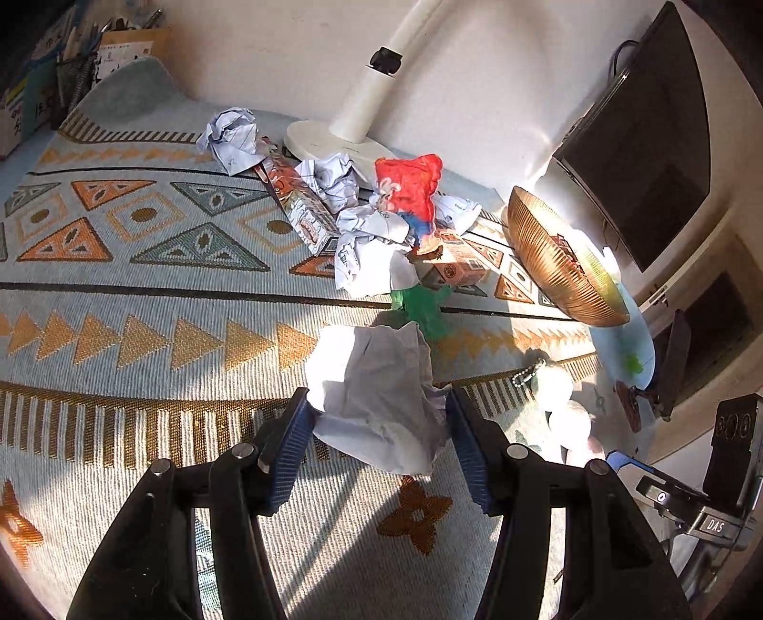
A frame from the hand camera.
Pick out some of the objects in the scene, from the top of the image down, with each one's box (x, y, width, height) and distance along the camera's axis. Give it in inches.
- white lamp stand: [284, 0, 158, 184]; 11.8 in
- red snack packet: [375, 154, 68, 100]; 7.9 in
- golden woven basket: [504, 186, 125, 141]; 10.5 in
- orange small box: [426, 230, 62, 57]; 9.1 in
- green crumpled object: [390, 283, 62, 59]; 7.1 in
- white ball: [530, 362, 44, 50]; 7.3 in
- white ball: [548, 400, 43, 50]; 7.0 in
- white ball: [566, 436, 40, 32]; 6.6 in

